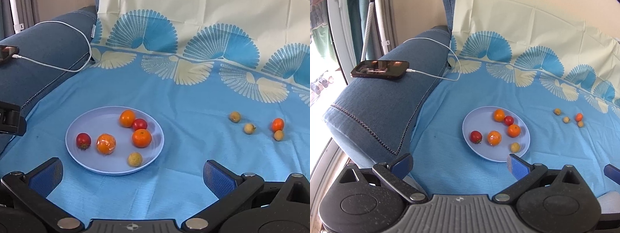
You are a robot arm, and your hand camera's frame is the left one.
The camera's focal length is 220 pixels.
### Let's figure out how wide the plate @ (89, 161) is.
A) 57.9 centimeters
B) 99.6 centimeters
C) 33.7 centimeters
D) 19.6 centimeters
D

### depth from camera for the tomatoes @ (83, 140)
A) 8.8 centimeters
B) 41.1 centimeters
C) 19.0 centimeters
B

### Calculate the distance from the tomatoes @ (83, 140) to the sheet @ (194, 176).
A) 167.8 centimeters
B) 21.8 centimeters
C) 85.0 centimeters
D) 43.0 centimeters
B

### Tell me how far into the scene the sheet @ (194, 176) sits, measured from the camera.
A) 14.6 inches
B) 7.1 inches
A

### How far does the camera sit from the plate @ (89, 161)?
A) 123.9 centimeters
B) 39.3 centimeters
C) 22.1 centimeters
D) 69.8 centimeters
B

